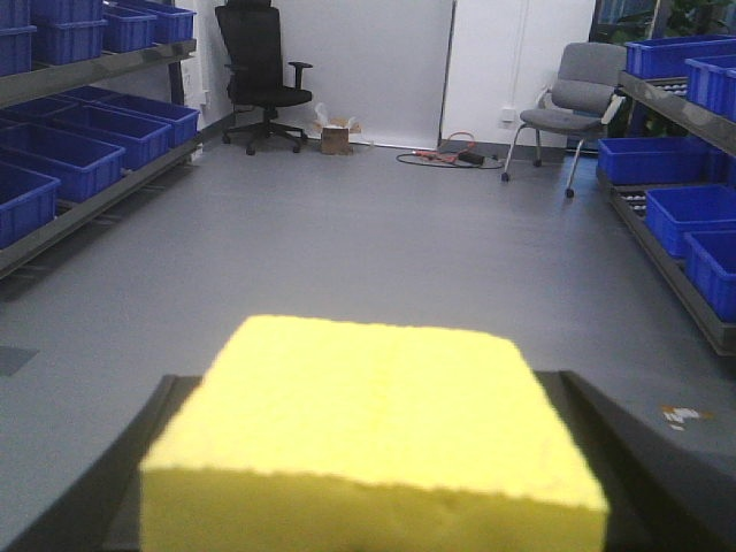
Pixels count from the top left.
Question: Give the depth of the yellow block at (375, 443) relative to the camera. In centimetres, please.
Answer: 7.7 cm

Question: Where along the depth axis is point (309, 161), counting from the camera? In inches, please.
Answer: 153.5 in

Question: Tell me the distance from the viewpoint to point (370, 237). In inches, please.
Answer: 105.3 in

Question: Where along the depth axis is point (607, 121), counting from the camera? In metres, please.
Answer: 3.541 m

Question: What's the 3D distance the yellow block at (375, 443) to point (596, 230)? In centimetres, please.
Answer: 300.8 cm

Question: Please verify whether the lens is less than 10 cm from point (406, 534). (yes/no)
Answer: yes

